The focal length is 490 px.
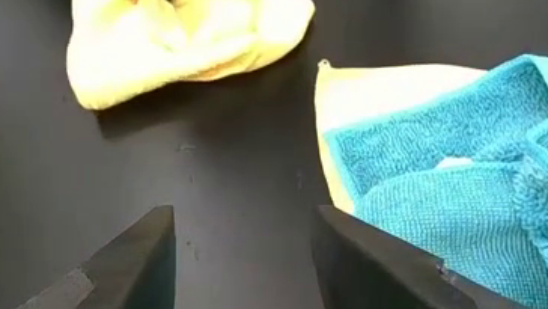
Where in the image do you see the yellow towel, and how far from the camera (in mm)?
(182, 18), 311 mm

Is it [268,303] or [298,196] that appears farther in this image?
[298,196]

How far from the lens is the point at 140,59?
0.29 meters

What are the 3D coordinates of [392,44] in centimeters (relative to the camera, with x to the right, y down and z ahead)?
(7.1, -6.8, 31.5)

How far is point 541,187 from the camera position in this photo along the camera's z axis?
183 mm

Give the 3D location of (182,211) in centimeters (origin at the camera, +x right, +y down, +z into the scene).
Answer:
(-5.0, 3.1, 26.1)

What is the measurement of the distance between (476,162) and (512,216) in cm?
2.7

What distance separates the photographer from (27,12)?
0.38 meters

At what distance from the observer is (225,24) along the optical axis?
0.989 feet

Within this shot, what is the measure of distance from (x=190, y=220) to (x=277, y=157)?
60 millimetres

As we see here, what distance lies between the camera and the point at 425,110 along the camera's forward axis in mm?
262

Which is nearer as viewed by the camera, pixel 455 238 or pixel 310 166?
pixel 455 238

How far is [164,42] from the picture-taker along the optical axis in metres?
0.30

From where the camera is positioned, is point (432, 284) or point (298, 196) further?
point (298, 196)

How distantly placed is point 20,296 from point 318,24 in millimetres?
245

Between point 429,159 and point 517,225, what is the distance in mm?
56

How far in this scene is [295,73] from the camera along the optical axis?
0.31 meters

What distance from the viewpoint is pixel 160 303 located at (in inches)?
3.30
